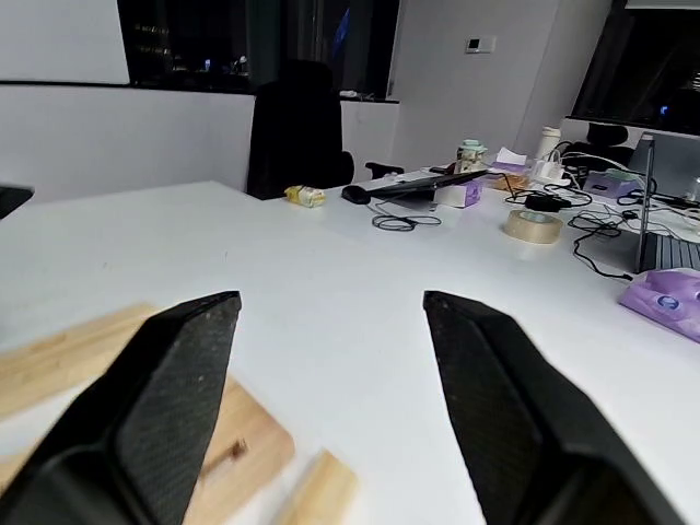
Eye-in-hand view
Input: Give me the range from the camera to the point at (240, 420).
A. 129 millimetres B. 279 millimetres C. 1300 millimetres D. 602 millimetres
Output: B
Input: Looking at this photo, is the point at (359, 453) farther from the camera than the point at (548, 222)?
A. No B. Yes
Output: A
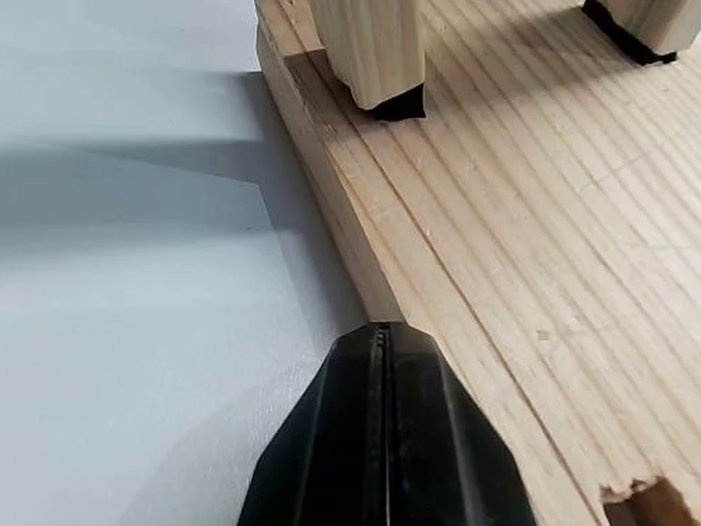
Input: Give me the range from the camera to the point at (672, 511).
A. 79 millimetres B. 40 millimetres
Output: A
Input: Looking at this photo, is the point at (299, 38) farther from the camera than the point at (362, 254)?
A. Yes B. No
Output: A
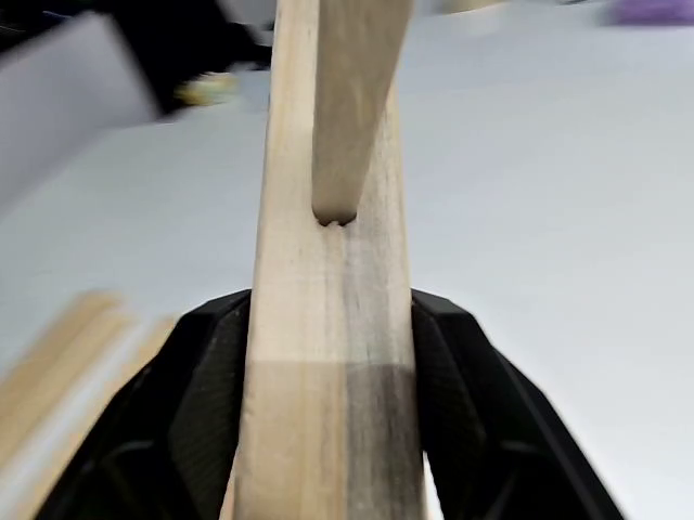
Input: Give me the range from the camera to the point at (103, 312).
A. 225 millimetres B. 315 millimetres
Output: B
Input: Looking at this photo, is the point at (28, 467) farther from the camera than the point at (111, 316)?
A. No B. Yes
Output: A
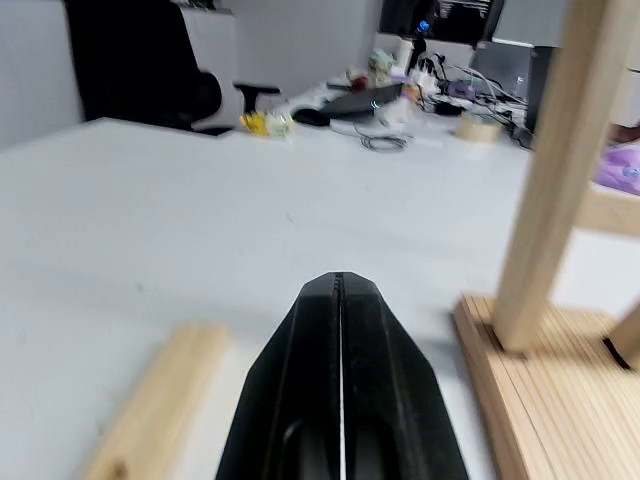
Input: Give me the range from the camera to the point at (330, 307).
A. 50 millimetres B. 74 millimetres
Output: B
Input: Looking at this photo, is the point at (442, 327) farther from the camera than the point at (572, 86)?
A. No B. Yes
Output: B
